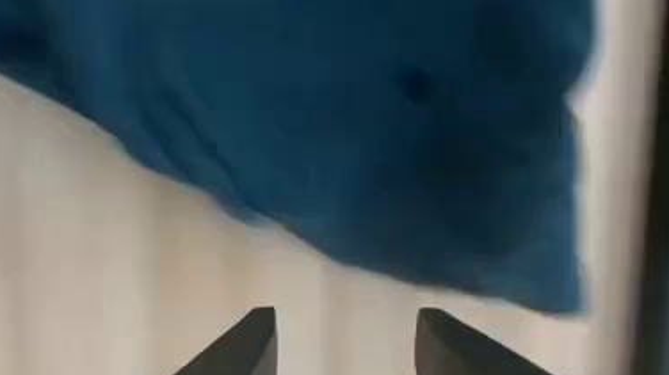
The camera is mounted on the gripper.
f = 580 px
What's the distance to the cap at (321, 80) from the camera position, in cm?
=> 16.6
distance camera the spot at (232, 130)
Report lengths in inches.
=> 5.9
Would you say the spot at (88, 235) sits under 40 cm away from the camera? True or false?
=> true
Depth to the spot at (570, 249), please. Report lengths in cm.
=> 17.7
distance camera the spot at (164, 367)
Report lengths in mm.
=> 172
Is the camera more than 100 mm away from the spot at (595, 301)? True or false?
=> true
